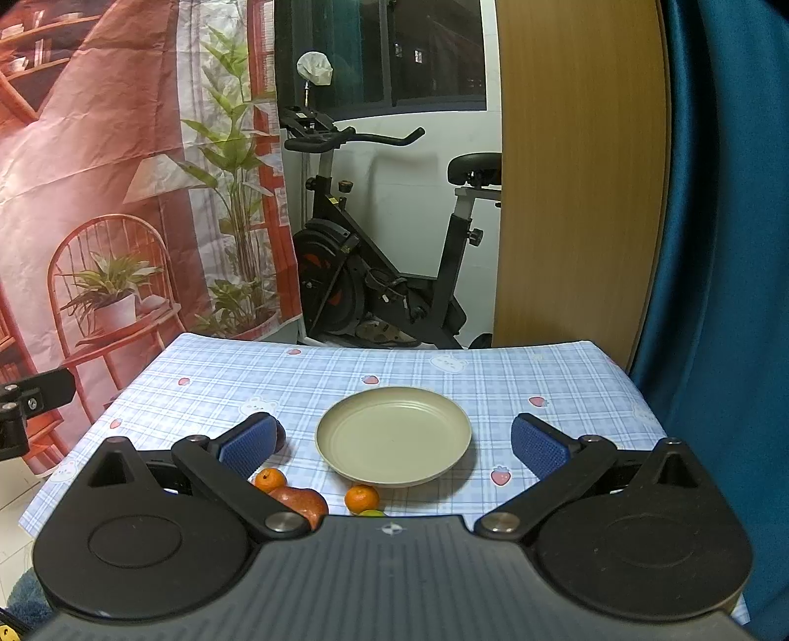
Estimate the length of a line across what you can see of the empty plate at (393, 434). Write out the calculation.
Physical size ≈ 19.8 cm
Edges: (314, 437), (472, 437)
Size in the image = 472 - 314 = 158 px
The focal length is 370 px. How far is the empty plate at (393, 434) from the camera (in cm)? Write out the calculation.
Depth = focal length · physical size / size in the image = 370 · 19.8 / 158 = 46.4 cm
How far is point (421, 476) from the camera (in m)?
0.40
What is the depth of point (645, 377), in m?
0.60
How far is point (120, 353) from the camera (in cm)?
88.2
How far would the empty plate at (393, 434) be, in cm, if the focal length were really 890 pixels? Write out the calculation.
Depth = focal length · physical size / size in the image = 890 · 19.8 / 158 = 111.5 cm
